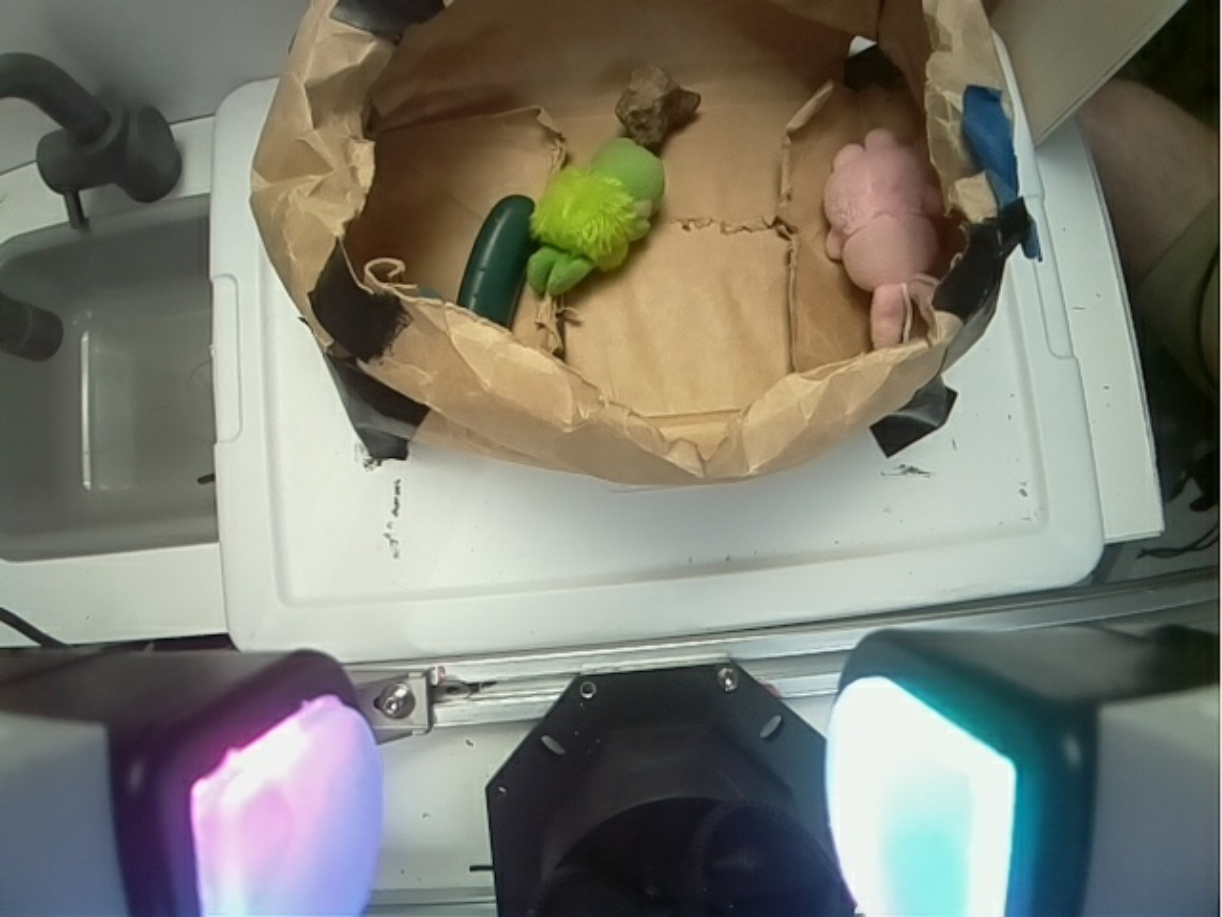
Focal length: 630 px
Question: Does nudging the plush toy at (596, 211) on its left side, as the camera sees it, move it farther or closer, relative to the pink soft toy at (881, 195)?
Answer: closer

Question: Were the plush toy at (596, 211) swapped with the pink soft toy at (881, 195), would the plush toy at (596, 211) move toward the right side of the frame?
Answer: yes

